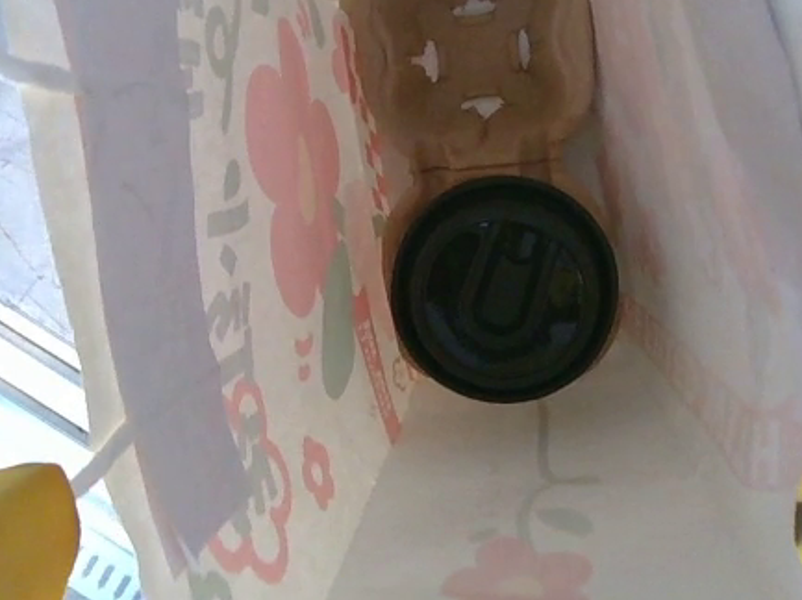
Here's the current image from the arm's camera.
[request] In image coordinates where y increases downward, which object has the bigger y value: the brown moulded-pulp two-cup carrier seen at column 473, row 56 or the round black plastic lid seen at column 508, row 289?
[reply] the round black plastic lid
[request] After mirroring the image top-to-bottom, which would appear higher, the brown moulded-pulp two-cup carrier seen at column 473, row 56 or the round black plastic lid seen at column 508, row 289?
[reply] the round black plastic lid
